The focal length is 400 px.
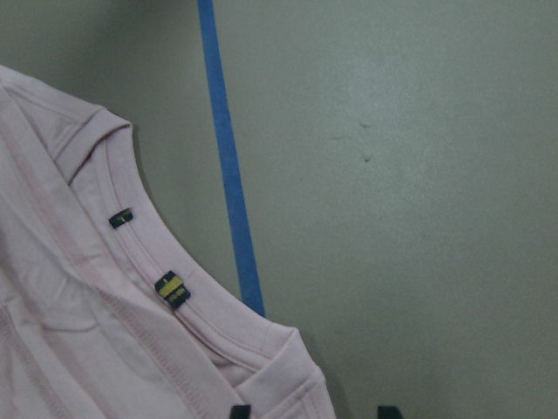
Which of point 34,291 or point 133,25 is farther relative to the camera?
point 133,25

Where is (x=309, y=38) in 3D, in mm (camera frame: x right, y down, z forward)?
(18, -106, 252)

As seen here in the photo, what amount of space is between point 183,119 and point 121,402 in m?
0.153

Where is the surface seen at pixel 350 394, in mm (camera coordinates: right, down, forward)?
(31, 83, 179)

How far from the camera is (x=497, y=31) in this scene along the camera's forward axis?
241mm

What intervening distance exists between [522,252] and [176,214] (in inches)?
6.92

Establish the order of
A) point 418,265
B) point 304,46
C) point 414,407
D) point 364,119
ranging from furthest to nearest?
point 304,46
point 364,119
point 418,265
point 414,407

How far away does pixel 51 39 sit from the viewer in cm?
27.2

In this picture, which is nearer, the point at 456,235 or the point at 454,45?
the point at 456,235

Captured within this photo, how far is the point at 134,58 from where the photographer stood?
0.259 metres

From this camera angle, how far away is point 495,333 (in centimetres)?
18.3

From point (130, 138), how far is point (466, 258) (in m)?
0.195

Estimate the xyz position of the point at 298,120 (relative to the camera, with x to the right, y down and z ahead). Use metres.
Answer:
(0.011, -0.050, 0.232)

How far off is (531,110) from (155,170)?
0.211 metres

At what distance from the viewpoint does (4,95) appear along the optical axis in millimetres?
258

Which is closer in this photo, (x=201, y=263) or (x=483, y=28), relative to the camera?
(x=201, y=263)

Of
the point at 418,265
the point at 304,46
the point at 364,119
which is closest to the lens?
the point at 418,265

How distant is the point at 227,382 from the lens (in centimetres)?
18.5

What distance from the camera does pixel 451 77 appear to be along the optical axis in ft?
0.763

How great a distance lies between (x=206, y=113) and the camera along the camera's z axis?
0.239 meters

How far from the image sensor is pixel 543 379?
0.174 meters

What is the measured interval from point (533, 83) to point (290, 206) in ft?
0.505
